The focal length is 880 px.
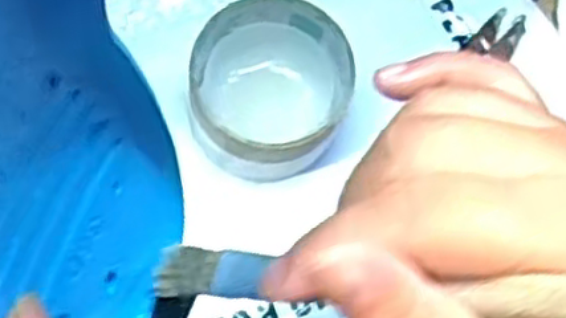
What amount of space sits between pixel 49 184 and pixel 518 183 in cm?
11.4

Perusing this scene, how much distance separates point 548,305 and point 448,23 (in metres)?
0.341

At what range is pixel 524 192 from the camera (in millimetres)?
205

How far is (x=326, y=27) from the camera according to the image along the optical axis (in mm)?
451

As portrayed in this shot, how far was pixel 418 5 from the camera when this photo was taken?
1.695ft

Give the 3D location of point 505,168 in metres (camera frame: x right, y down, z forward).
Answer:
(0.051, 0.002, 0.208)

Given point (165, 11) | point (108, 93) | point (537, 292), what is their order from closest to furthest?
point (537, 292)
point (108, 93)
point (165, 11)

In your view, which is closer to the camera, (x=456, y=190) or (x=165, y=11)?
(x=456, y=190)

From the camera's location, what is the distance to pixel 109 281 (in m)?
0.267

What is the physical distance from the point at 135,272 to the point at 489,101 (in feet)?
0.392

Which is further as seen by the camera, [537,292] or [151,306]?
[151,306]

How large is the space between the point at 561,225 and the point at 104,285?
13.4 centimetres

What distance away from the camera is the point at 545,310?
7.62 inches

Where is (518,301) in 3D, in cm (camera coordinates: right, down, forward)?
(5.1, 3.1, 19.7)

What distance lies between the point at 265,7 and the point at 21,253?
265 millimetres

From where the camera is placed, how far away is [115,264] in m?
0.268

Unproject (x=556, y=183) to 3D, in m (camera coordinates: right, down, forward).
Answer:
(0.062, 0.006, 0.206)

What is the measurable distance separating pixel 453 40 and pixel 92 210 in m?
0.317

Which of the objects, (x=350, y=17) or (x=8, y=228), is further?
(x=350, y=17)

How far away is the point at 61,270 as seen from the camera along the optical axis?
240mm

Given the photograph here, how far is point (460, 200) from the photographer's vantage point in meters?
0.205

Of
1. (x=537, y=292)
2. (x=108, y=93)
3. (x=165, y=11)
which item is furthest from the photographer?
(x=165, y=11)

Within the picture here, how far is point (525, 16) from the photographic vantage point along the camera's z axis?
51.8 cm
